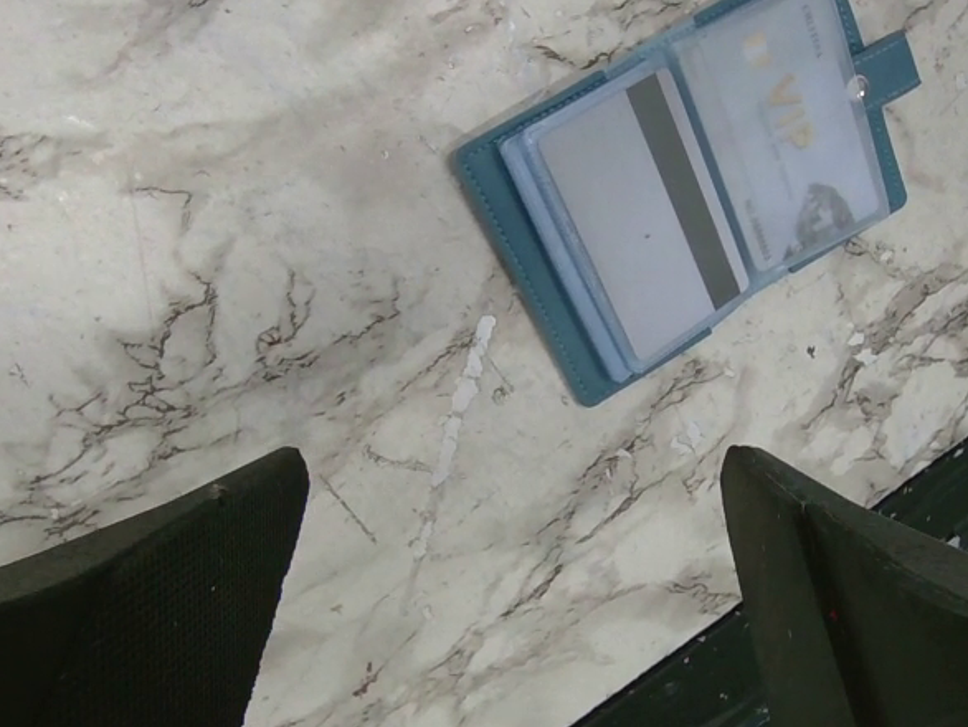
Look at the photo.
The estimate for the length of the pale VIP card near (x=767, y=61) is 9 cm.
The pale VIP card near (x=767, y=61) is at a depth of 25 cm.
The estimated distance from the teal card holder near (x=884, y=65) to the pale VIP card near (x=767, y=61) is 5 cm.
